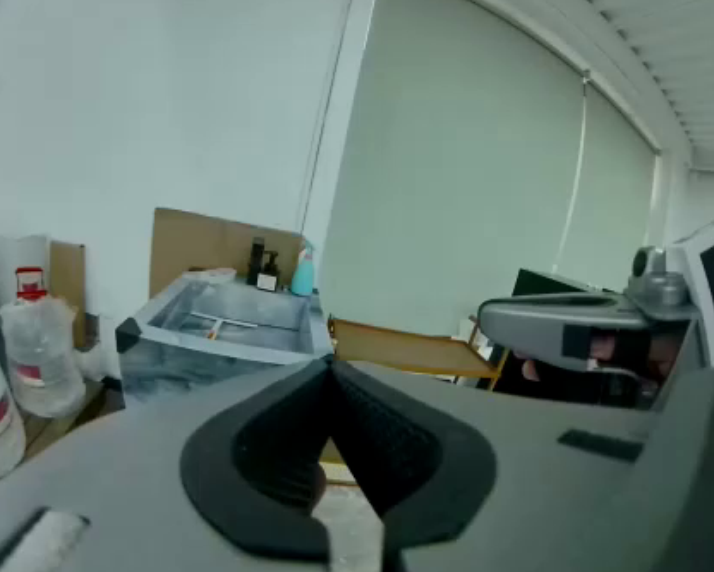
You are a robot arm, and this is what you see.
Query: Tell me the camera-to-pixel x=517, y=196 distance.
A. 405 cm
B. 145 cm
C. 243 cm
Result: B
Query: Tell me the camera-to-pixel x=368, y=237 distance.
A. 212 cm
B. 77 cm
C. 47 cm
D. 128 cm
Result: D
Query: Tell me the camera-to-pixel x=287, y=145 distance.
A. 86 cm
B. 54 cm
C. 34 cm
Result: A
